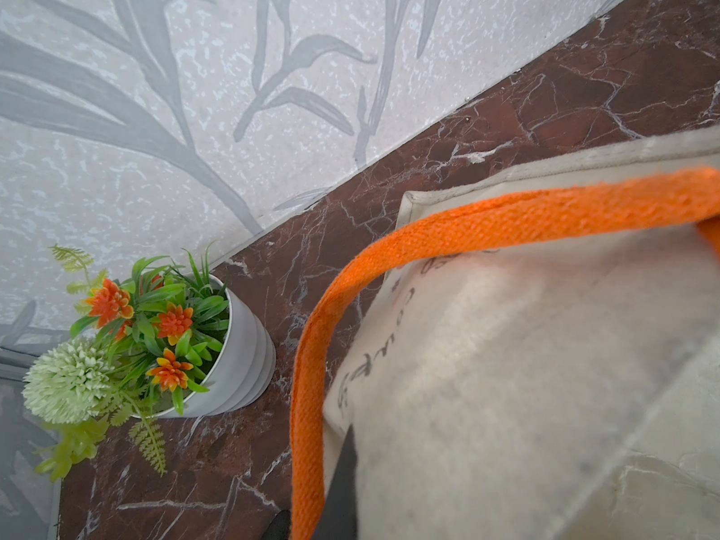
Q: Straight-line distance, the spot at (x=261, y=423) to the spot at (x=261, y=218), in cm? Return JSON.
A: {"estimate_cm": 28.9}
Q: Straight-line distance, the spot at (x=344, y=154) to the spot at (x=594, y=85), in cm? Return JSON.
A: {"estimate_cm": 38.2}
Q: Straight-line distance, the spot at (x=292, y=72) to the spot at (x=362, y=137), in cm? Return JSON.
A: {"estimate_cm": 13.9}
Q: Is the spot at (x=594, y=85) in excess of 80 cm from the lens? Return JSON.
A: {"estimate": false}
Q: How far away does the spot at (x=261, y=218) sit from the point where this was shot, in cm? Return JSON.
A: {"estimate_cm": 49.8}
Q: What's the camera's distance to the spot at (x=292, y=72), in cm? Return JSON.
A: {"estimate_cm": 37.9}
